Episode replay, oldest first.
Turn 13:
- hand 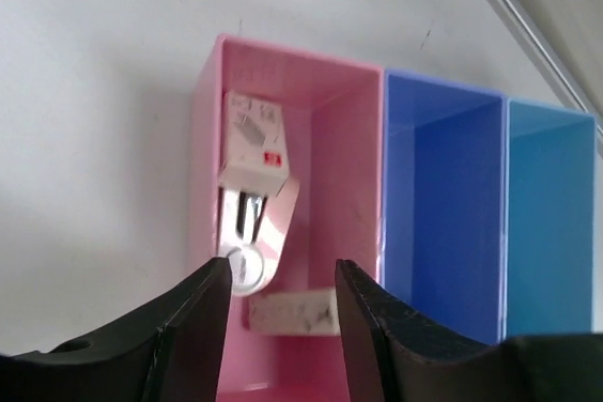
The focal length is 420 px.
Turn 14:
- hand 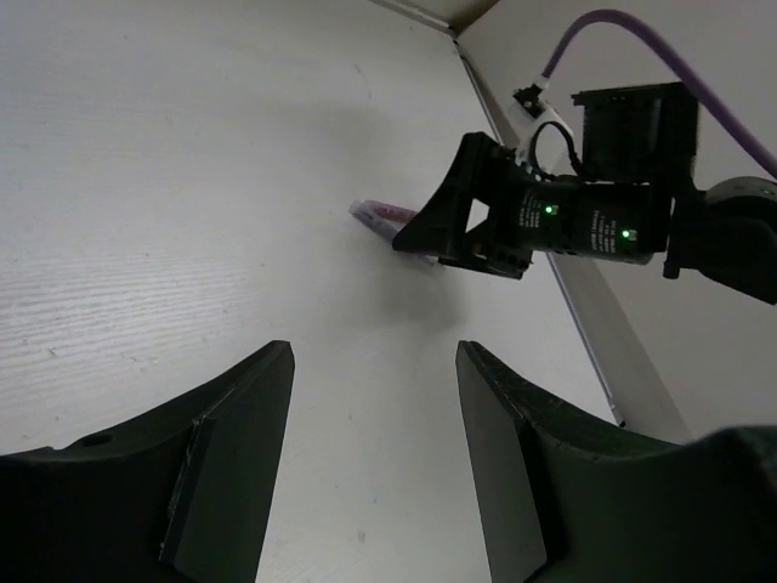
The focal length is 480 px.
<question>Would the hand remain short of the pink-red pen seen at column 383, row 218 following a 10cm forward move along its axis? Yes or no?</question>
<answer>Yes</answer>
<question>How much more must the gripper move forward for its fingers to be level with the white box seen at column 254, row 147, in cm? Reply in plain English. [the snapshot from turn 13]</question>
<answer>6.4cm more.</answer>
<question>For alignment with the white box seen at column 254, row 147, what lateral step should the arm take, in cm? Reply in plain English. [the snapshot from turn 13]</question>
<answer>1.3cm left to line up with the white box seen at column 254, row 147.</answer>
